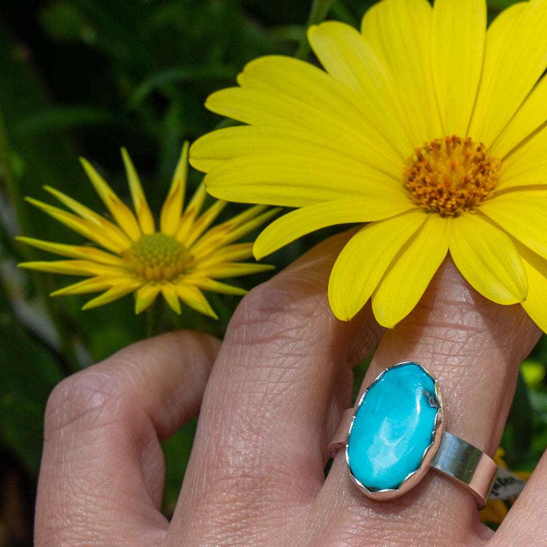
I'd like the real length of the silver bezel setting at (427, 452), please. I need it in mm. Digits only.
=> 17
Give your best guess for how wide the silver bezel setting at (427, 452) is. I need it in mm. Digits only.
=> 11
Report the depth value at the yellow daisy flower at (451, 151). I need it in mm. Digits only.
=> 175
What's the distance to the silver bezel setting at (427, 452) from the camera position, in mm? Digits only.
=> 165
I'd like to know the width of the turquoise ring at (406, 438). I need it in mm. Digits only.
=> 19
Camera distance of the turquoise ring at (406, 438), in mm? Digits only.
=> 165
